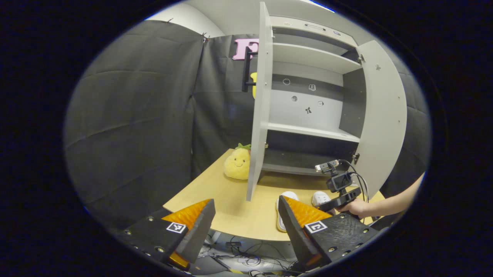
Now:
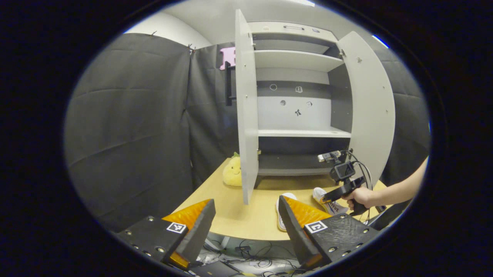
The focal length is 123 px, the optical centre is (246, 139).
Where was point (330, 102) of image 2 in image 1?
[342, 104]
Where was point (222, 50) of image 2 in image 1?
[236, 40]
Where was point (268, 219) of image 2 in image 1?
[267, 217]
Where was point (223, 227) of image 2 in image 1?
[220, 223]
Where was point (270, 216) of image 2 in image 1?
[269, 214]
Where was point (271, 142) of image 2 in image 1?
[278, 137]
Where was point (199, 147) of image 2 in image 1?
[202, 136]
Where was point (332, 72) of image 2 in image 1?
[348, 75]
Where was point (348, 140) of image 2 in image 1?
[356, 144]
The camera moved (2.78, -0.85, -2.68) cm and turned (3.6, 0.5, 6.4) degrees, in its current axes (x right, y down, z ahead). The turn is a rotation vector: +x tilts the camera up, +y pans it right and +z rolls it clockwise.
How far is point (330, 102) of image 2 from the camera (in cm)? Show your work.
In image 1: (342, 104)
Lens distortion: too large to triangulate
Depth ≈ 62.0 cm
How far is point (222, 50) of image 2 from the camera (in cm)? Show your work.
In image 1: (236, 40)
Lens distortion: too large to triangulate
Depth ≈ 84.1 cm
